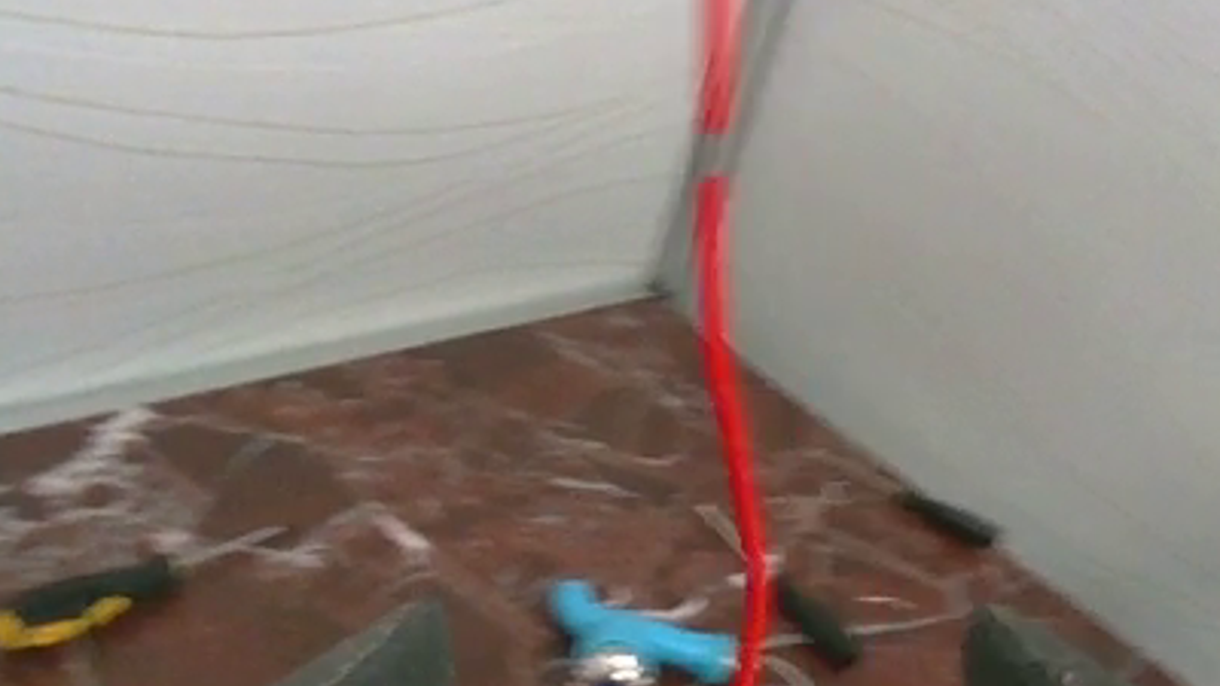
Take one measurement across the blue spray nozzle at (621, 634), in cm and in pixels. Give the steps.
Real size ~ 9.8 cm
Opposite edges: (550, 607), (729, 676)
Size in pixels = sqrt((729 - 550)**2 + (676 - 607)**2) = 192 px
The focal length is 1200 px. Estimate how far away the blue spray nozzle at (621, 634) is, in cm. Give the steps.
Depth = focal length * real size / size in pixels = 1200 * 9.8 / 192 = 61.2 cm
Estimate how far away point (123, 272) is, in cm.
63.1
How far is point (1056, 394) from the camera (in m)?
0.844
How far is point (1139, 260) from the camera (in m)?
0.782
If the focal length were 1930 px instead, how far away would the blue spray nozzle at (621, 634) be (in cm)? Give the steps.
Depth = focal length * real size / size in pixels = 1930 * 9.8 / 192 = 98.5 cm
